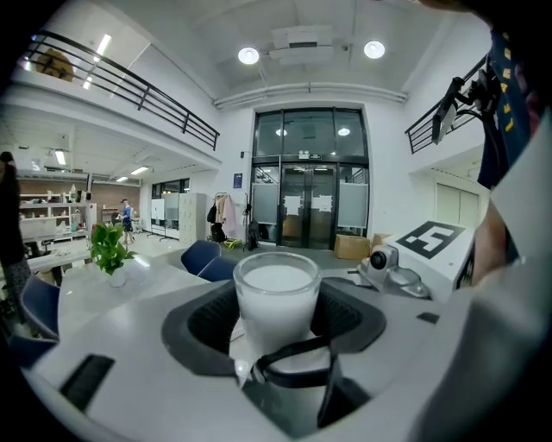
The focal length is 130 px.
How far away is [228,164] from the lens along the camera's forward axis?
3.83 metres

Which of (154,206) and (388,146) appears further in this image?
(154,206)

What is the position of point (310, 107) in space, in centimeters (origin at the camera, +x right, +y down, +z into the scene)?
(112.4, -362.8, 342.3)

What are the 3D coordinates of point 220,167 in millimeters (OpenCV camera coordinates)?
(-1799, -1646, 3903)

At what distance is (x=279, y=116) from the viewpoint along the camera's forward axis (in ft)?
12.33

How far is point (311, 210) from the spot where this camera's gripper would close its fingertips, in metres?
3.73

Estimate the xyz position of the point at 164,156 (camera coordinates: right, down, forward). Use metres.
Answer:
(-3.145, -1.746, 2.808)

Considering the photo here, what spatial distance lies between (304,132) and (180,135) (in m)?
3.44

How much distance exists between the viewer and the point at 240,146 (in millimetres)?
3731

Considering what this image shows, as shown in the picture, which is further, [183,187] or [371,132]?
[183,187]

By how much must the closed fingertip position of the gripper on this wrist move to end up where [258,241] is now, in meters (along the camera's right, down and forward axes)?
(-0.557, 0.675, 3.953)

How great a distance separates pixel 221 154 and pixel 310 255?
13.603ft

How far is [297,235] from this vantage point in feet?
12.52

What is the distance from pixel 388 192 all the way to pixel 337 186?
4.783ft

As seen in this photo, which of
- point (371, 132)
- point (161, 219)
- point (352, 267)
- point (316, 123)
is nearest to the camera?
point (352, 267)

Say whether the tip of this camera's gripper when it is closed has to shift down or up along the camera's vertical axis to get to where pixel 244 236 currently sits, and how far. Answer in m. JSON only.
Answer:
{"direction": "down", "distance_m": 0.457}

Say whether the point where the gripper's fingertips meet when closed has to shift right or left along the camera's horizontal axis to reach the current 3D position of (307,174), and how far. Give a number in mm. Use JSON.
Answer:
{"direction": "right", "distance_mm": 924}

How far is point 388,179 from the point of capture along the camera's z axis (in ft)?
9.34

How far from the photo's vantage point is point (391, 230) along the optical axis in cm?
289.6

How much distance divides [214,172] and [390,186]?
5.34m

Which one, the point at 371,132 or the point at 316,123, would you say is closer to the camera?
the point at 371,132

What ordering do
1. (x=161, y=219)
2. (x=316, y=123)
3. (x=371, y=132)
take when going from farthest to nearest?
(x=161, y=219)
(x=316, y=123)
(x=371, y=132)

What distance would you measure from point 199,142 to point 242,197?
2096 millimetres

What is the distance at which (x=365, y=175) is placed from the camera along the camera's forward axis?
3.30 m

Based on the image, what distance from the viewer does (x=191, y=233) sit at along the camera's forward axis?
375.6 centimetres

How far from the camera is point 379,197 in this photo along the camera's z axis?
296.6 cm

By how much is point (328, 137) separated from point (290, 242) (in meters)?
3.43
